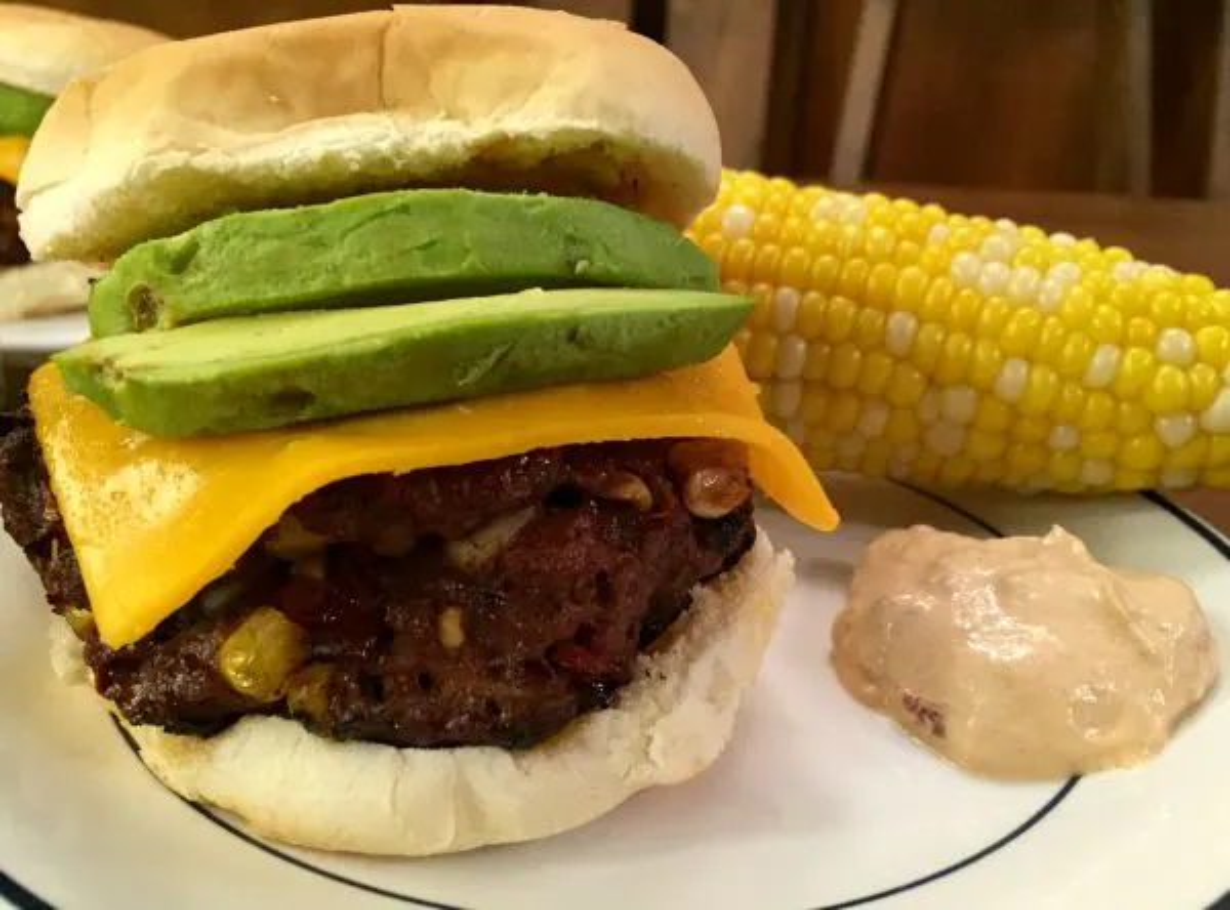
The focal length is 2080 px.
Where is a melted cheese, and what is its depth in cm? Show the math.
Position in the image: (257, 478)
Endpoints: (60, 509), (761, 417)
Size in pixels = √((761 - 60)² + (509 - 417)²) = 707 px
Real size ≈ 8.9 cm
Depth = focal length × real size / size in pixels = 2080 × 8.9 / 707 = 26.2 cm
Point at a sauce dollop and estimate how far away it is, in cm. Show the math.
Position in the image: (1021, 650)
Endpoints: (837, 622), (1214, 683)
Size in pixels = √((1214 - 837)² + (683 - 622)²) = 382 px
Real size ≈ 5.8 cm
Depth = focal length × real size / size in pixels = 2080 × 5.8 / 382 = 31.6 cm
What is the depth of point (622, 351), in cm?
26.6
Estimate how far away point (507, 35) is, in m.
0.296
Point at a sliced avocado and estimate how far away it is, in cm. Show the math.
Position in the image: (388, 357)
Endpoints: (74, 388), (745, 314)
Size in pixels = √((745 - 74)² + (388 - 314)²) = 675 px
Real size ≈ 8.3 cm
Depth = focal length × real size / size in pixels = 2080 × 8.3 / 675 = 25.6 cm
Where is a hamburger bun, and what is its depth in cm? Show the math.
Position in the image: (490, 777)
Endpoints: (177, 790), (749, 685)
Size in pixels = √((749 - 177)² + (790 - 685)²) = 582 px
Real size ≈ 7.6 cm
Depth = focal length × real size / size in pixels = 2080 × 7.6 / 582 = 27.2 cm
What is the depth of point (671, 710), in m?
0.282
